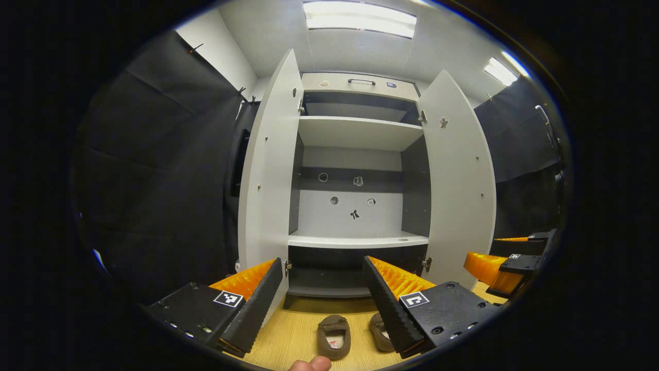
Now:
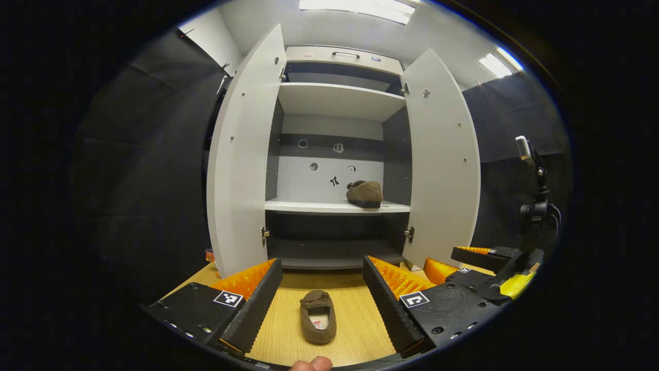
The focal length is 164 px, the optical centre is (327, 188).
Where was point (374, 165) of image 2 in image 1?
[393, 197]
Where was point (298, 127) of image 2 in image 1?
[319, 160]
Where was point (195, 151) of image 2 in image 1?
[215, 178]
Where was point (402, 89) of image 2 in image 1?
[419, 118]
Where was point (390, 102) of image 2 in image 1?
[408, 133]
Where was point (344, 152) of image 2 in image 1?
[363, 185]
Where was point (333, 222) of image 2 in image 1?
[353, 253]
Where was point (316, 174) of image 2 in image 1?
[337, 208]
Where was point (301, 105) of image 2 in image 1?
[321, 138]
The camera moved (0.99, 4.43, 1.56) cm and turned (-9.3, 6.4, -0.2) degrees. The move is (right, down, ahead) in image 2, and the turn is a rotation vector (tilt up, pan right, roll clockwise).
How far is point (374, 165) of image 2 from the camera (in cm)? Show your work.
Same point in image 1: (393, 197)
Lens distortion: small
Without the rotation = (393, 197) rotated by (9.3, -6.4, 0.2) degrees = (373, 171)
Disparity in y = 171 - 165 = 6 px, too small to triangulate
Depth by eye ≈ 74.4 cm
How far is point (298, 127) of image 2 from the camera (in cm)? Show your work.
Same point in image 1: (319, 160)
Lens distortion: too large to triangulate
Depth by eye ≈ 68.4 cm
